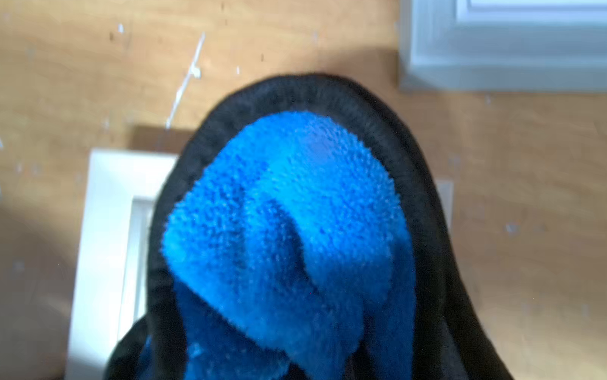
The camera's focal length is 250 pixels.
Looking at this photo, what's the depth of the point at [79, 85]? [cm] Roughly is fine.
13 centimetres.
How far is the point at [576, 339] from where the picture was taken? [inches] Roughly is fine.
4 inches.
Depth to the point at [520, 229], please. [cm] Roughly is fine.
11 centimetres.
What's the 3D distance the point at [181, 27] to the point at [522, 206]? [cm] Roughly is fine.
17 centimetres.
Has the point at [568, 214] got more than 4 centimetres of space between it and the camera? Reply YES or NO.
YES.
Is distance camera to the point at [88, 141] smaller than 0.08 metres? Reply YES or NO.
NO.
